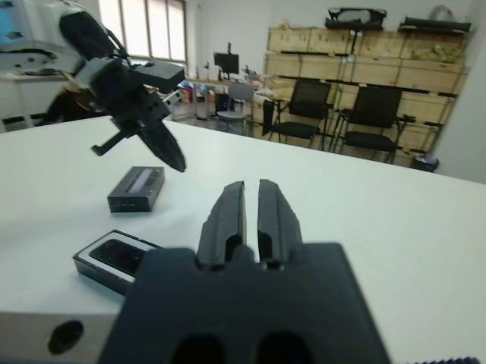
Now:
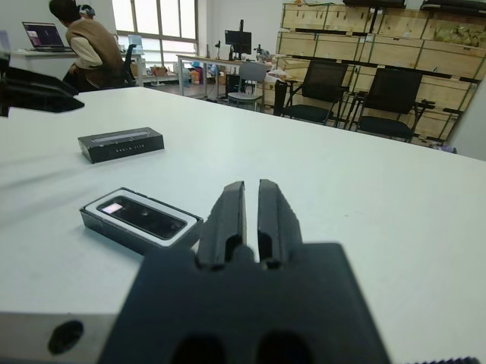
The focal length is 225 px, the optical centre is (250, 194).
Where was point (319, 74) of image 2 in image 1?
[304, 93]
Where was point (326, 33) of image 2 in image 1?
[310, 55]
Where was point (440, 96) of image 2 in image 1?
[420, 111]
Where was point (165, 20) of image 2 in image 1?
[154, 43]
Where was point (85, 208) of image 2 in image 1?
[78, 255]
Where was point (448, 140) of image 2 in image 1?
[430, 152]
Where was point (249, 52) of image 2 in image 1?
[237, 72]
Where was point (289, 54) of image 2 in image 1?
[276, 75]
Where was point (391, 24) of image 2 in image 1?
[370, 45]
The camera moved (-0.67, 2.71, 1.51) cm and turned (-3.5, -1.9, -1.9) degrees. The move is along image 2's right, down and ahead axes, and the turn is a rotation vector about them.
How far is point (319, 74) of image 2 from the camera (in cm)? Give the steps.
Match in image 1: (304, 93)
Lens distortion: small
Without the rotation = (304, 93) rotated by (3.5, 1.9, 1.9) degrees = (317, 77)
Parallax in y = 77 - 74 = 3 px, too small to triangulate
Depth by eye ~ 246.1 cm
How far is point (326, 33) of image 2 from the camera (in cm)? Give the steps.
Match in image 1: (310, 55)
Lens distortion: small
Without the rotation = (310, 55) rotated by (3.5, 1.9, 1.9) degrees = (326, 36)
Parallax in y = 36 - 33 = 3 px, too small to triangulate
Depth by eye ~ 265.2 cm
